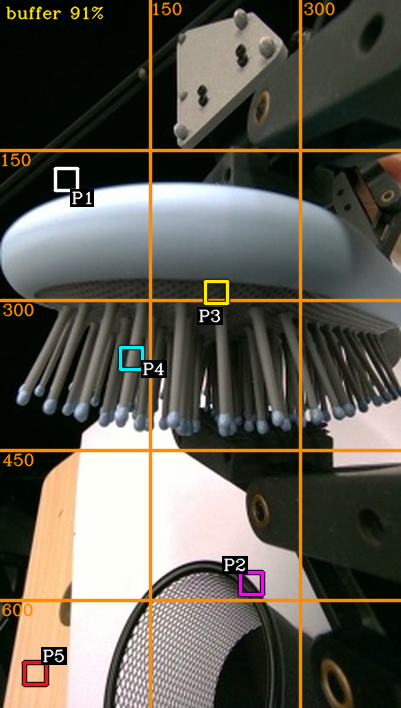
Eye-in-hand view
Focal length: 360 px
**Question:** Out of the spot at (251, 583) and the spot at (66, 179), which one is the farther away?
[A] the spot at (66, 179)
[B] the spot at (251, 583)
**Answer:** A

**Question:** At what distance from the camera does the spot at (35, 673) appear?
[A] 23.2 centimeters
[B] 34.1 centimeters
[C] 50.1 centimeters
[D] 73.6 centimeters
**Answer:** B

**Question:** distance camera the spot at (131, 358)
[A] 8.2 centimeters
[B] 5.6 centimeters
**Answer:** A

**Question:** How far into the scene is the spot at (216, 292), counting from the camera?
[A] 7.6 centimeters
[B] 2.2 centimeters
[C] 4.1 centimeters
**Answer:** A

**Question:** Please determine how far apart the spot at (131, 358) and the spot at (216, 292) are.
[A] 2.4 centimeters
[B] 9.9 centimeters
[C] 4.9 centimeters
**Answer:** A

